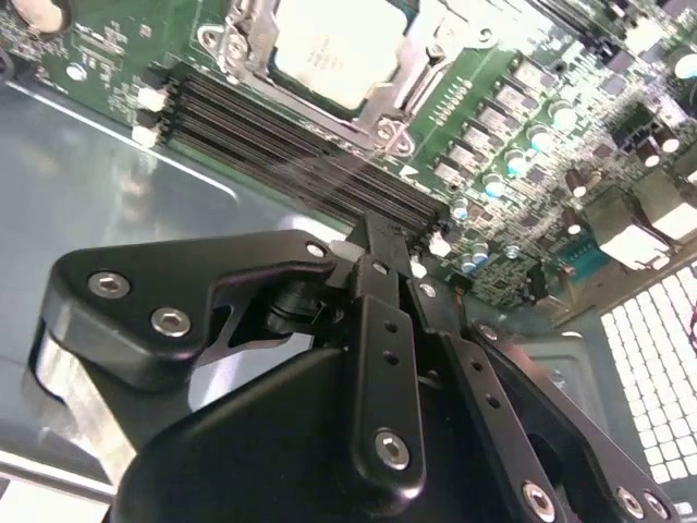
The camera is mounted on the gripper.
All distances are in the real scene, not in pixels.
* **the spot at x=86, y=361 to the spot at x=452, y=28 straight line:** 6.3 in
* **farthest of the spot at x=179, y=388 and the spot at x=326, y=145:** The spot at x=326, y=145
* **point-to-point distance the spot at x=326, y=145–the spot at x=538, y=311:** 5.6 in
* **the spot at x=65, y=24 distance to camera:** 7.1 in
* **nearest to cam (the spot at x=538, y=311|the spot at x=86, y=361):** The spot at x=86, y=361
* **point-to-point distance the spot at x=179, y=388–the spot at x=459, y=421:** 2.0 in
